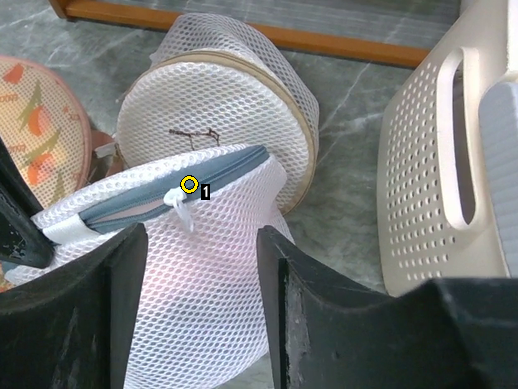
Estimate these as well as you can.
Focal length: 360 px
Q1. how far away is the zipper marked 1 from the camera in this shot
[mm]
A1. 170 mm.

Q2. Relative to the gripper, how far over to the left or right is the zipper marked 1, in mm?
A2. Left: 7 mm.

